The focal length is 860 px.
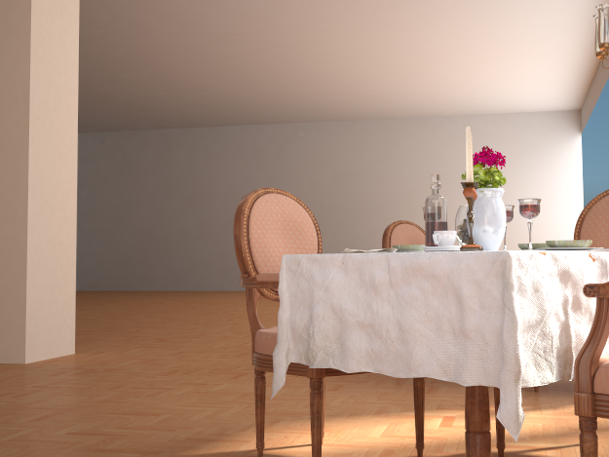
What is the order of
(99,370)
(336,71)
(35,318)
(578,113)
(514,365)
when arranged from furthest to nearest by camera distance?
(578,113), (336,71), (35,318), (99,370), (514,365)

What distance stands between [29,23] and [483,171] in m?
4.41

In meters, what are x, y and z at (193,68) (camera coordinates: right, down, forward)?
(-1.91, -2.75, 14.77)

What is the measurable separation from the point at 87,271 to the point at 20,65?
647 inches

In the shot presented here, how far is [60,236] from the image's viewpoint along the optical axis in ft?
20.4

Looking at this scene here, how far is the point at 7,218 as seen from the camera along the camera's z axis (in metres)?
5.85

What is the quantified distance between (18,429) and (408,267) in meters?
2.07

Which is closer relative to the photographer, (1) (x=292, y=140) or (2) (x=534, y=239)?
(2) (x=534, y=239)

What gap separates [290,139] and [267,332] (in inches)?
708

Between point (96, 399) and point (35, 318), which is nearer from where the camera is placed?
point (96, 399)

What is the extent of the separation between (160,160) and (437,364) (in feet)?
65.1

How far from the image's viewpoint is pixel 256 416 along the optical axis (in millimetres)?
2957

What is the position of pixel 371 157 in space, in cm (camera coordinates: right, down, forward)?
(157, -166, 2012)

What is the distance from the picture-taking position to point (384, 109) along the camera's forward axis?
743 inches

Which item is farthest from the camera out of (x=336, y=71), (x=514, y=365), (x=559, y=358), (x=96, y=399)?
(x=336, y=71)

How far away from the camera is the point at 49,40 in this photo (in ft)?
20.0

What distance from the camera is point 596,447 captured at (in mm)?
1934

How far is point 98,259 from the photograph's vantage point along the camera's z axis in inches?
855

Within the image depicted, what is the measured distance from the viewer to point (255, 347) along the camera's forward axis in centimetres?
286

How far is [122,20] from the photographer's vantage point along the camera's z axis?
1183 cm

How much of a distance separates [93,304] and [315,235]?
460 inches

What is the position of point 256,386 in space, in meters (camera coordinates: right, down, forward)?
(-0.16, 0.54, 2.96)

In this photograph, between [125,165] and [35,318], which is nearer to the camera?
[35,318]
